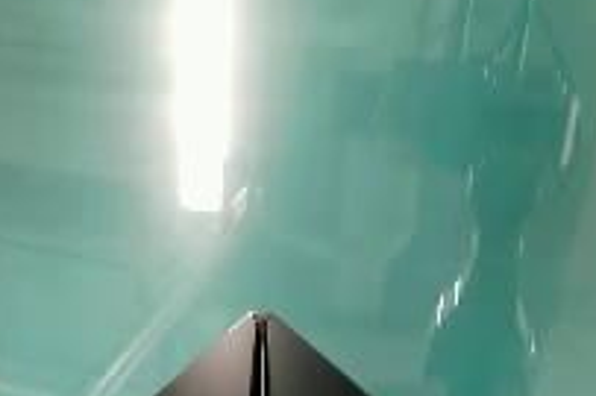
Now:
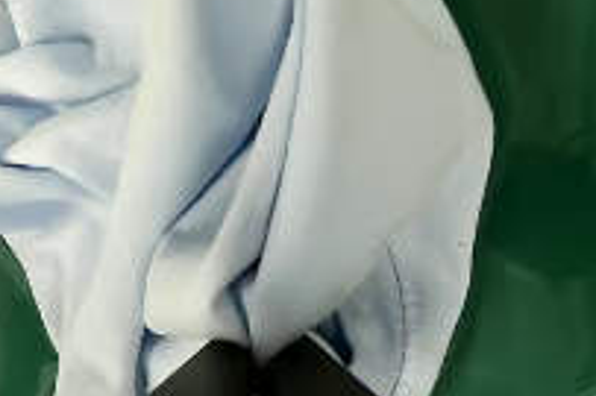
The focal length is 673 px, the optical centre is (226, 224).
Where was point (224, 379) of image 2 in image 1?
on the gripper
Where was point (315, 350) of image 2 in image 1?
on the gripper
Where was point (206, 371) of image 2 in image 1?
on the gripper
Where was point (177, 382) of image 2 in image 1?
on the gripper
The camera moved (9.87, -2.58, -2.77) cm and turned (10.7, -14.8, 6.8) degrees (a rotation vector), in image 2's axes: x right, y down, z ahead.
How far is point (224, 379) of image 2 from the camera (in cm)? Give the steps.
Same point in image 1: it moves with the camera, so can't triangulate
Depth ≈ 13.0 cm
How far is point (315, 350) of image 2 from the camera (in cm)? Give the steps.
Same point in image 1: it moves with the camera, so can't triangulate
Depth ≈ 14.0 cm
